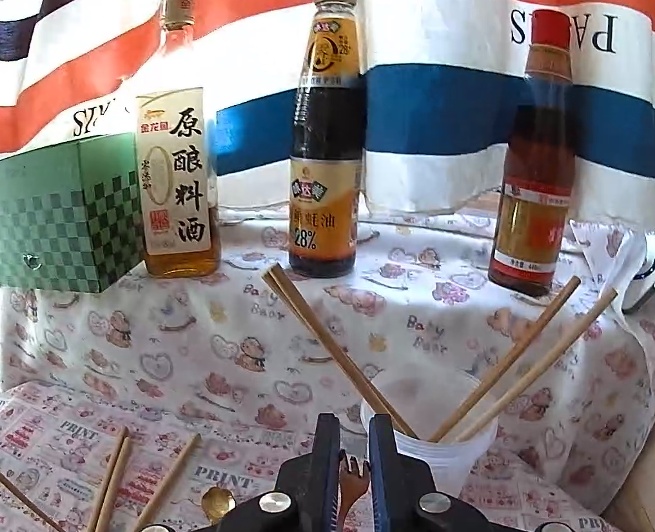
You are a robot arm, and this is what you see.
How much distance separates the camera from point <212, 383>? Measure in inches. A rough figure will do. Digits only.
14
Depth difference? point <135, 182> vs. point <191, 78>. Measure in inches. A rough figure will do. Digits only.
3
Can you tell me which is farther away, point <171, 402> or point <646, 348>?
point <171, 402>
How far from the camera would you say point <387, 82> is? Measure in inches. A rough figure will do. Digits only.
10
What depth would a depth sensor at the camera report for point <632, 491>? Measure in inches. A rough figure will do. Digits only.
10
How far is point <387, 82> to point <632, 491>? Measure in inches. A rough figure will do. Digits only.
17
